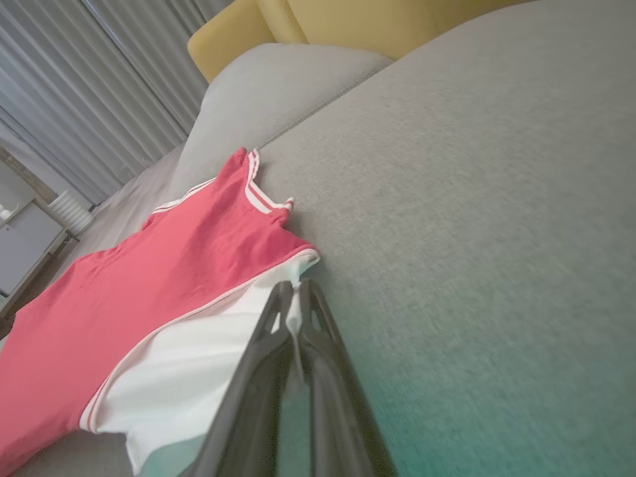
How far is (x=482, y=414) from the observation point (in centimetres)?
11.7

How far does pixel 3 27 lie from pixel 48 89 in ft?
1.919

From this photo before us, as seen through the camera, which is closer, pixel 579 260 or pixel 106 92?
pixel 579 260

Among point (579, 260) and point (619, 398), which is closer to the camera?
point (619, 398)

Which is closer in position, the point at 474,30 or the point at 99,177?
the point at 474,30

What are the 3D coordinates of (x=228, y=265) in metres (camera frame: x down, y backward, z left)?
(0.019, -0.216, 0.061)

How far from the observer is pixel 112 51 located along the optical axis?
3073 mm

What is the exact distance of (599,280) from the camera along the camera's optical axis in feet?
0.428

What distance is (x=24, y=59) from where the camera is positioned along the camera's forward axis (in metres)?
2.928

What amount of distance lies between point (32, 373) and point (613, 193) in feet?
1.357

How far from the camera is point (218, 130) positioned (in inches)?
29.82

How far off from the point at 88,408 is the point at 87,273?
26.2 cm

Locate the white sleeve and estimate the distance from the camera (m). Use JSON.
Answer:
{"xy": [186, 358], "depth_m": 0.145}

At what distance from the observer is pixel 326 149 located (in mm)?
312

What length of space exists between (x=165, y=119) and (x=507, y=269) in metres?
3.940

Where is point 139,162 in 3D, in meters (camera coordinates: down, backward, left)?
(-0.857, -3.601, 2.012)

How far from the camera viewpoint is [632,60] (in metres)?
0.207

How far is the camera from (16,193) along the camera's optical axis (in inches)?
108.72
